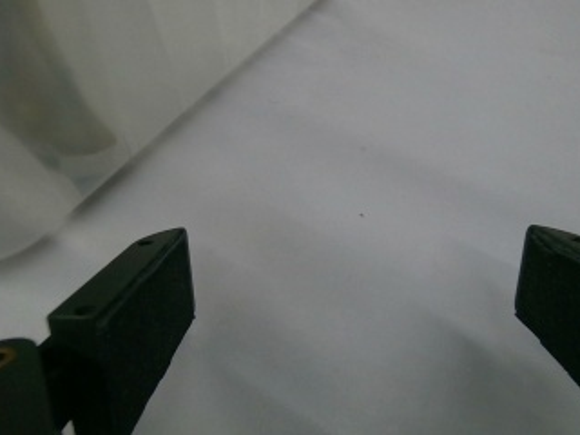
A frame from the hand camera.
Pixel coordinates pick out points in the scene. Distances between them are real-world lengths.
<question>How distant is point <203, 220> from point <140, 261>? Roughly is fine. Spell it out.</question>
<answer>Six centimetres</answer>
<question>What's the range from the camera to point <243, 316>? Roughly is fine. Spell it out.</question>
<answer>Eleven centimetres</answer>
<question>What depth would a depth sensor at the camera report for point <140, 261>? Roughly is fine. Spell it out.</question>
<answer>Eight centimetres</answer>
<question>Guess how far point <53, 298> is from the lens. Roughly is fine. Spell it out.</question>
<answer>Twelve centimetres</answer>
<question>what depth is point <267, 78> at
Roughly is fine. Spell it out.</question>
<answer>Seventeen centimetres</answer>
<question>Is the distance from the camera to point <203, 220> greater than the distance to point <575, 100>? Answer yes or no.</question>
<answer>No</answer>
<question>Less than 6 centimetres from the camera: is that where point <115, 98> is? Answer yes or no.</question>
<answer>No</answer>
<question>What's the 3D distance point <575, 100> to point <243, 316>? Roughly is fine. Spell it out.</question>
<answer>Eighteen centimetres</answer>
